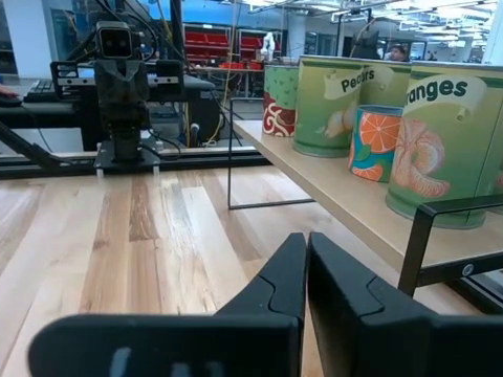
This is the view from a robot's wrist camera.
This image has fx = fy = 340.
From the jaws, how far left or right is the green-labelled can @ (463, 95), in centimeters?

10.4 to the right

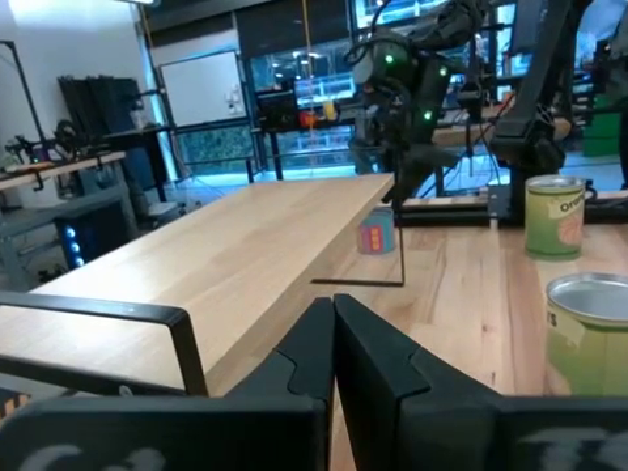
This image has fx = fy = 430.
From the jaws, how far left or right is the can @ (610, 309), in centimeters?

19.5 to the right

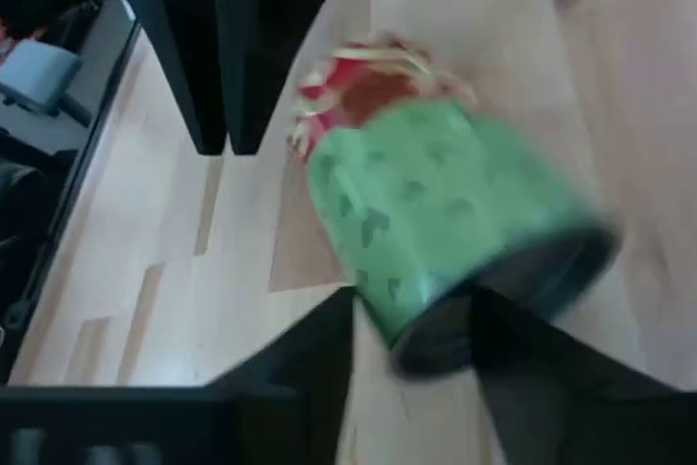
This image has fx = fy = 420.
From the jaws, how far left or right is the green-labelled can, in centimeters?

0.7 to the right

